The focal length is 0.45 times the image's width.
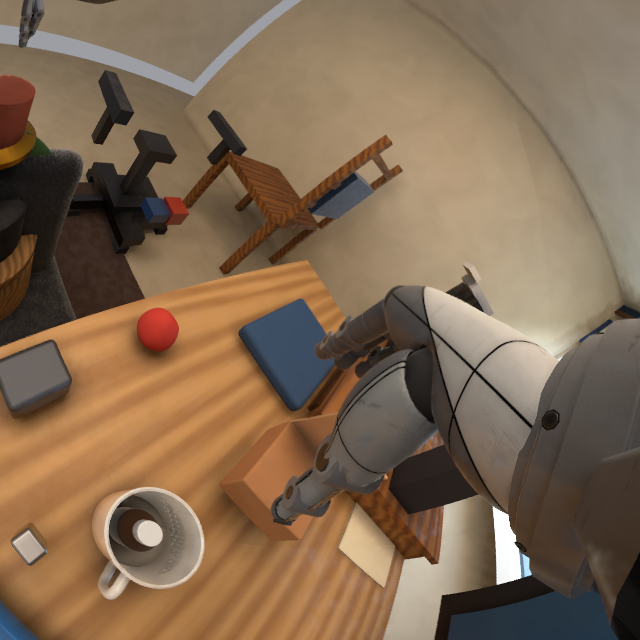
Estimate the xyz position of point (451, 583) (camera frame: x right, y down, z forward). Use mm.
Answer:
(637, 1277, 892)

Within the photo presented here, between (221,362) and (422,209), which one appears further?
(422,209)

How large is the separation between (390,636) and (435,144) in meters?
3.137

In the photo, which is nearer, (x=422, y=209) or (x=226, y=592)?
(x=226, y=592)

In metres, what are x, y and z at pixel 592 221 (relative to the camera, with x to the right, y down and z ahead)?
(2.228, -0.805, 1.535)

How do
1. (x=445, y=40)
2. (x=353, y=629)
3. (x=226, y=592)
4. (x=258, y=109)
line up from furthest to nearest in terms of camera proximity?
(x=258, y=109), (x=445, y=40), (x=353, y=629), (x=226, y=592)

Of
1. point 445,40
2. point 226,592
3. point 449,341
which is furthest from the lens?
point 445,40

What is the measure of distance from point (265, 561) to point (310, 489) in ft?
1.232

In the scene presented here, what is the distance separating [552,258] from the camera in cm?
177.2

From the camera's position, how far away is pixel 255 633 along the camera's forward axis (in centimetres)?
23.2

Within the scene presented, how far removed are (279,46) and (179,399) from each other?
3294 mm

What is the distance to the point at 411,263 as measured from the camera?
222.4cm

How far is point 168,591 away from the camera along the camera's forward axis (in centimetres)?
20.6

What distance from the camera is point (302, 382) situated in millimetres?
596

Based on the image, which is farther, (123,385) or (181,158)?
(181,158)

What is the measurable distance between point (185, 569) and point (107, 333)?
320 millimetres

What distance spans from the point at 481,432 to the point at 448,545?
175.1 centimetres

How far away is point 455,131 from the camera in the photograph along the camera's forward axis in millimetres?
1787

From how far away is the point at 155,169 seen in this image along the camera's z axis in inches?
68.52

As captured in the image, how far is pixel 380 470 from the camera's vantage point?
0.091m

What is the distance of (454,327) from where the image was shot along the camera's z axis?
79 millimetres

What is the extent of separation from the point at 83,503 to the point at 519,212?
103.53 inches

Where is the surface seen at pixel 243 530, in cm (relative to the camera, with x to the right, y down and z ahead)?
(-11.3, 31.2, 34.3)
